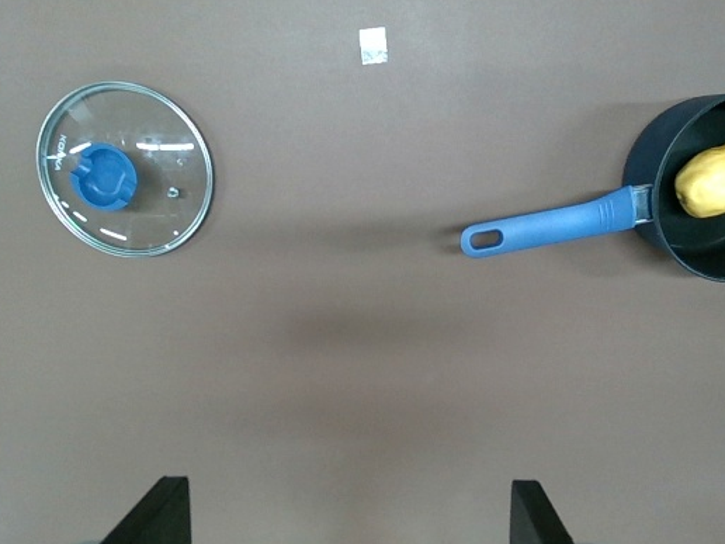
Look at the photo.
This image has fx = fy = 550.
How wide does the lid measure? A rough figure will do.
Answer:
0.17 m
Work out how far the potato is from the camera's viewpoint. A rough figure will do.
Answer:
0.49 m
